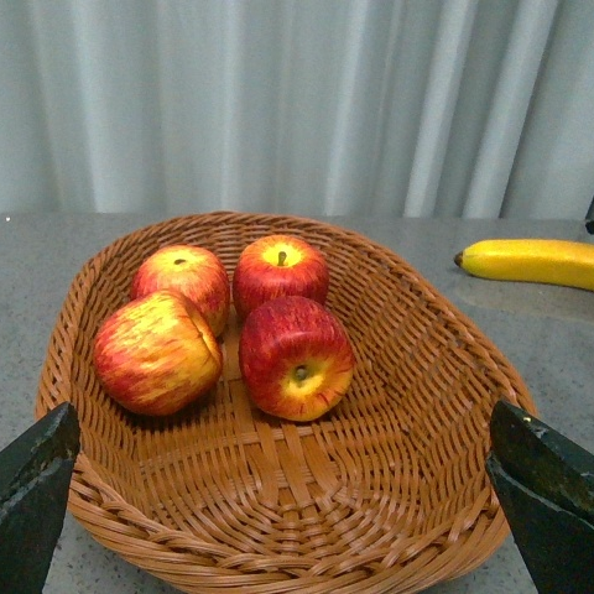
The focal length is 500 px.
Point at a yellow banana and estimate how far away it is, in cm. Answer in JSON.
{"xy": [546, 264], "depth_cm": 46.2}
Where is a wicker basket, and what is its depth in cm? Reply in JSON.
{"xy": [417, 495], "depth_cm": 24.4}
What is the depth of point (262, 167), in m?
0.63
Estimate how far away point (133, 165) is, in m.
0.62
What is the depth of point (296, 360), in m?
0.27
